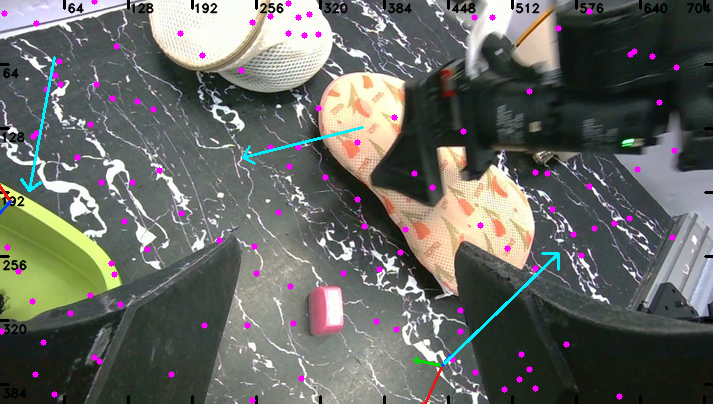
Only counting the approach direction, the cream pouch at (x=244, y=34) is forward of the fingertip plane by 258 mm.
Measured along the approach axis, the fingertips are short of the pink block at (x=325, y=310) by 53 mm.
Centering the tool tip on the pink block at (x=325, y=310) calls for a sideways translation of 20 mm left.
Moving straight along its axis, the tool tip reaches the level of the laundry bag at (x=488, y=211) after 176 mm.
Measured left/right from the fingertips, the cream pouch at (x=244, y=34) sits 99 mm left.
